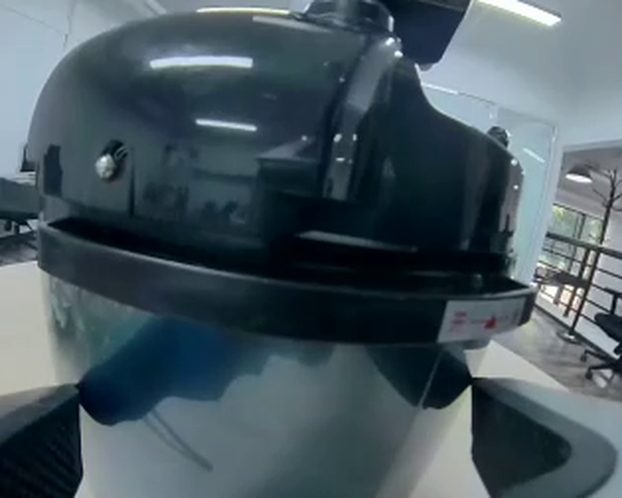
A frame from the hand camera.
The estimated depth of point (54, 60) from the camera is 212 cm.
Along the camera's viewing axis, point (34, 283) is 38 cm out.
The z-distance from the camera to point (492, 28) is 305 cm.
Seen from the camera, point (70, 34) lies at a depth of 218 cm.
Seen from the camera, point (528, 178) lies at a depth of 349 cm.
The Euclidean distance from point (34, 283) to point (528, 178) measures 471 cm.
